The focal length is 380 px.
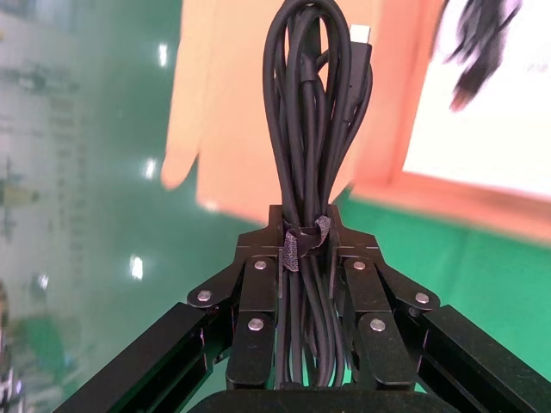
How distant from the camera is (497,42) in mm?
233

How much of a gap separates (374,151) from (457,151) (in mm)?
57

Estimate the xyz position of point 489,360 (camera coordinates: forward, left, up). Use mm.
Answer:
(84, -49, -35)

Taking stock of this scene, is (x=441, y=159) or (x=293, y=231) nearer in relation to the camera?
(x=293, y=231)

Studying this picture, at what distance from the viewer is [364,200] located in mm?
308

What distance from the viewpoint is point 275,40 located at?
135 mm

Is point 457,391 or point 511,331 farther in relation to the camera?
point 511,331

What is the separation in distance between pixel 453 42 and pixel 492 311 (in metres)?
0.18

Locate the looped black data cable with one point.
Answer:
[313, 128]

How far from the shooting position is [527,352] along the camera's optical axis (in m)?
0.23

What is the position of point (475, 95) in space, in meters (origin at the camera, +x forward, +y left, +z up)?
(0.244, -0.133, 0.073)

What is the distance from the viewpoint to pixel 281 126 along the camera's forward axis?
0.14 metres

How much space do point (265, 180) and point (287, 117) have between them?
0.600 feet

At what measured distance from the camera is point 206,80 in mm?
369

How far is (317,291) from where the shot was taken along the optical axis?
14.9 centimetres

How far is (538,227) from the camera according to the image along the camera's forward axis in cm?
22.4

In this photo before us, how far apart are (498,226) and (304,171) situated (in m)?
0.17

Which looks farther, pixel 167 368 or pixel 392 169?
pixel 392 169
